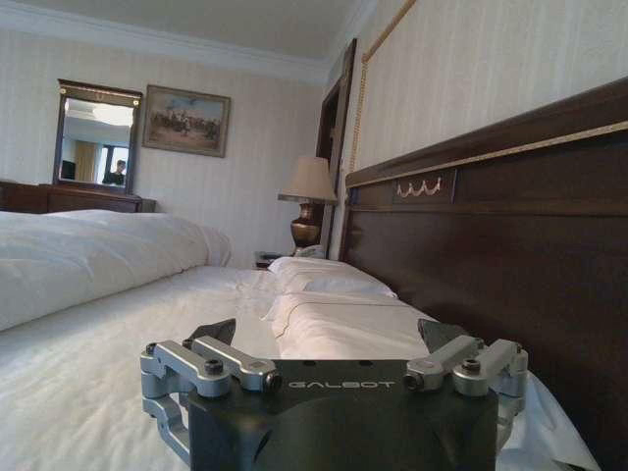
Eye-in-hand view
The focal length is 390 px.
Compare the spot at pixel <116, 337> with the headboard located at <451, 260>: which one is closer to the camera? The spot at pixel <116, 337>.
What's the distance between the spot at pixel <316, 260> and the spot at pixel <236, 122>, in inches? 94.4 inches.
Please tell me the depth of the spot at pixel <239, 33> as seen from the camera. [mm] 3505 millimeters.
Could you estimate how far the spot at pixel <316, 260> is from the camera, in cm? 198.1 centimeters.
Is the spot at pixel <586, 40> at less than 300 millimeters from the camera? No.
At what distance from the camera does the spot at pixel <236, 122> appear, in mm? 3862 millimeters.
